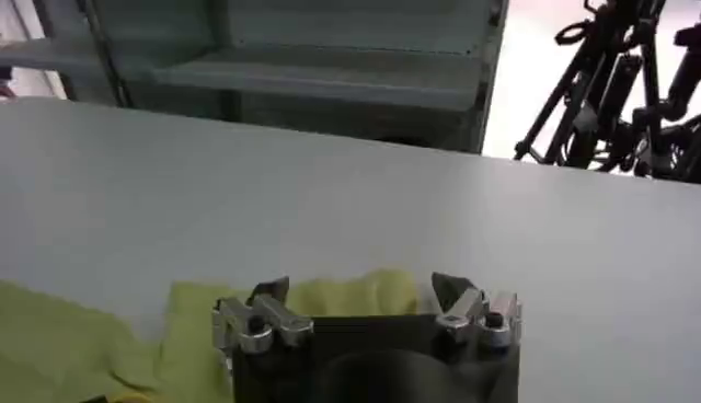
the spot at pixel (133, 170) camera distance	37.0 cm.
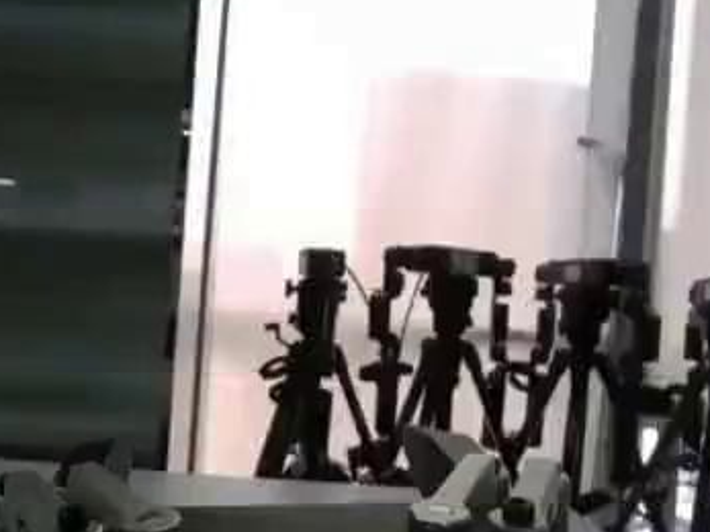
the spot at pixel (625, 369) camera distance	124.3 cm.
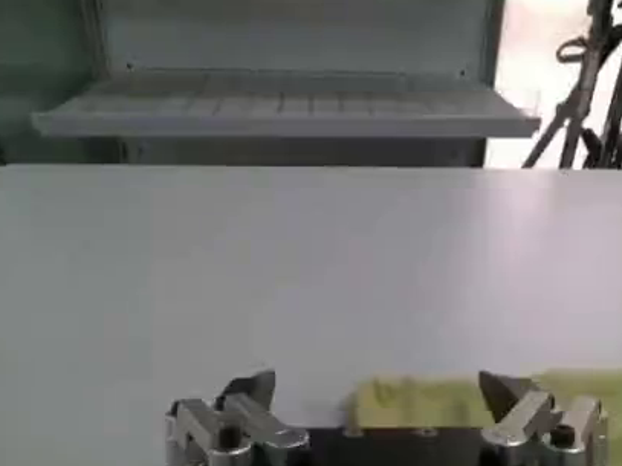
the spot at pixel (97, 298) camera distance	30.2 cm.
